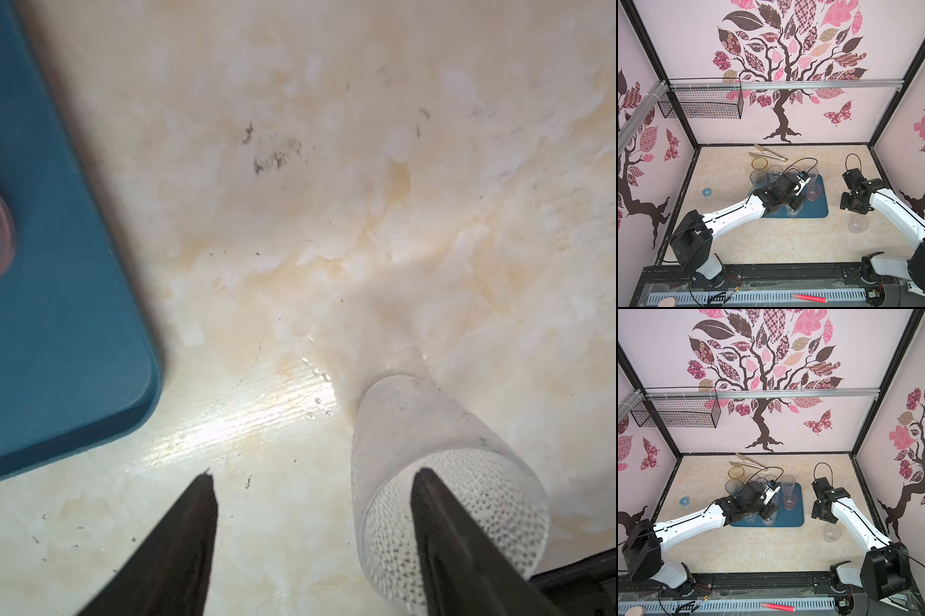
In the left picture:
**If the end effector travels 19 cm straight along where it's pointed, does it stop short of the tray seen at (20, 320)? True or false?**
false

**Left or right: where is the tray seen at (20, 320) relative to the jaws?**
left

